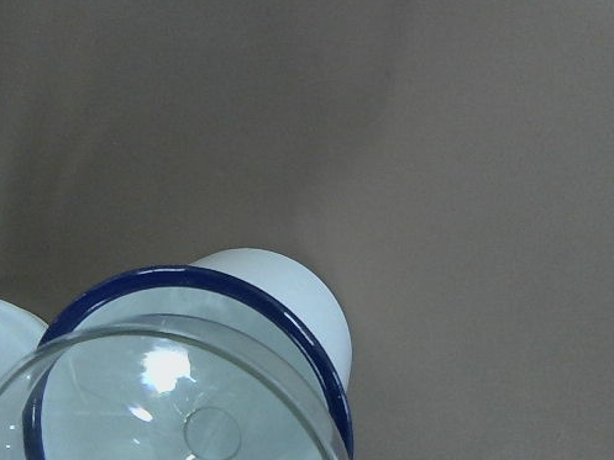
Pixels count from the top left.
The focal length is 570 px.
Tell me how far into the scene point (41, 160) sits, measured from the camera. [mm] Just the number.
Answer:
288
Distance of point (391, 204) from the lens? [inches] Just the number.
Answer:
10.5
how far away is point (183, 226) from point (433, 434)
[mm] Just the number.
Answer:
157
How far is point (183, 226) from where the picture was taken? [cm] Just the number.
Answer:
28.1
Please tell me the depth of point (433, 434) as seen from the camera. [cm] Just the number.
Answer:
27.4
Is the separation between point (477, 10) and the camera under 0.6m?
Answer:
yes
